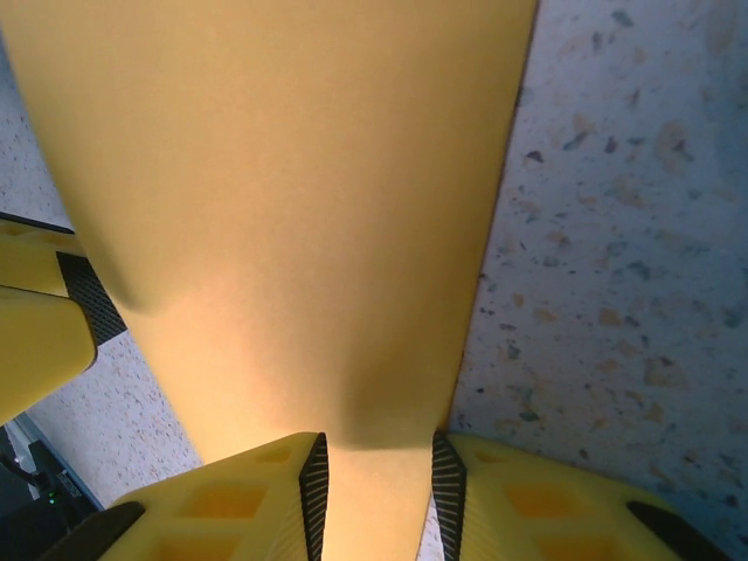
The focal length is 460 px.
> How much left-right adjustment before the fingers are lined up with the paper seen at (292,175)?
Left 0.7 in
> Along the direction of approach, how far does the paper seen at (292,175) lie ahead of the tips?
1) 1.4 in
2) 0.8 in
2
